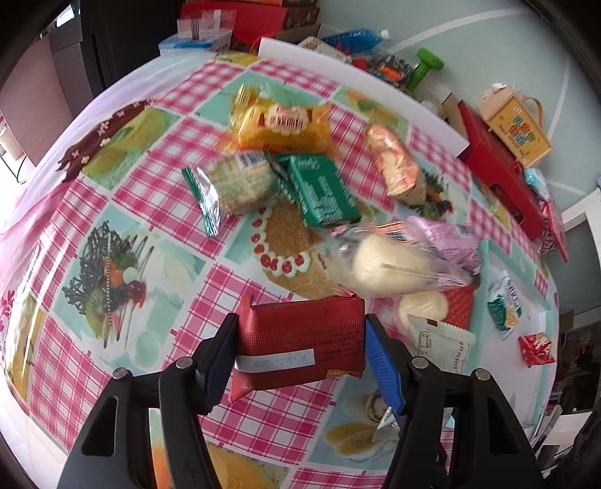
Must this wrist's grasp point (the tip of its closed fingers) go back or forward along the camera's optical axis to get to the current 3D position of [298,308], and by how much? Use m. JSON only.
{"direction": "back", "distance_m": 0.025}

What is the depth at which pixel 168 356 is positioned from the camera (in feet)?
0.44

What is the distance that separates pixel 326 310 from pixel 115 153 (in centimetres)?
25.2

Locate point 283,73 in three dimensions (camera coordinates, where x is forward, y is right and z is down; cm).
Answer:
(24.6, -2.2, -25.8)

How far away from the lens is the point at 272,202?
18.8 centimetres

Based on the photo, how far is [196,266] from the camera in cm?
15.8

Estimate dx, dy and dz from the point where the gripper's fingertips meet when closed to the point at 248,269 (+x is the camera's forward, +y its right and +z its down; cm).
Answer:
(3.6, -3.7, -2.7)

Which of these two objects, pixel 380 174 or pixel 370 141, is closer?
pixel 370 141

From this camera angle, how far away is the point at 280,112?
17.0cm

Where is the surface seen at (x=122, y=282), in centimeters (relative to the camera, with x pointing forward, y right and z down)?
(13.8, -13.6, 1.8)

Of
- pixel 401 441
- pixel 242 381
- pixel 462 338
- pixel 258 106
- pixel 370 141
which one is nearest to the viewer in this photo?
pixel 401 441

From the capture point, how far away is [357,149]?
0.24 metres

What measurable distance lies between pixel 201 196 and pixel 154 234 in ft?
0.16

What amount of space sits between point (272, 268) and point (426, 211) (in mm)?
192

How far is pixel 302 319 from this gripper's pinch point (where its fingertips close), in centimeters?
2.7

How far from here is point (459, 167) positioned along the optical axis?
27.9 cm

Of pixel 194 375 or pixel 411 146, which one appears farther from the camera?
pixel 411 146

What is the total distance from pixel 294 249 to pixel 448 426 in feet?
0.76

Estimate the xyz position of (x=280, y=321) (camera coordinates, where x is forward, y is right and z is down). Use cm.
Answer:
(10.2, -0.9, 2.8)

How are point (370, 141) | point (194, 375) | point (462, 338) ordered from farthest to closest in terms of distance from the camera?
1. point (370, 141)
2. point (462, 338)
3. point (194, 375)

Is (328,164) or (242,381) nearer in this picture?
(242,381)

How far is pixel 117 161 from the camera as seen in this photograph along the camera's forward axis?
164 mm

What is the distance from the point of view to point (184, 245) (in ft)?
0.53

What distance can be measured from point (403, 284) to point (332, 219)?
0.226 feet

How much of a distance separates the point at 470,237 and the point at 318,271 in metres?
0.17

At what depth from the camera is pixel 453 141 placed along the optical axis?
29.3 cm

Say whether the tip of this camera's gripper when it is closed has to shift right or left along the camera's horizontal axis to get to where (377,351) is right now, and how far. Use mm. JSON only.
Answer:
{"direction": "right", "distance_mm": 34}
